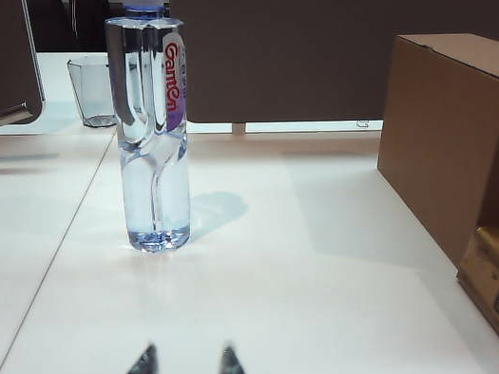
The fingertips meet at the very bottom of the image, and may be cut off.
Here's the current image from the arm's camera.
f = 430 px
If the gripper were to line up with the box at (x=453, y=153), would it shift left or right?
right

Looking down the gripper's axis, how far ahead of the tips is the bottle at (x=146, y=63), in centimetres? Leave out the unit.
27.5

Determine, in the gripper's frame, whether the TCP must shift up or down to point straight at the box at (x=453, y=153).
down

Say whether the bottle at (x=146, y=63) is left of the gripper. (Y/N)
Y.

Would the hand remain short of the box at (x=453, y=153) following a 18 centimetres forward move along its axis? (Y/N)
Y.

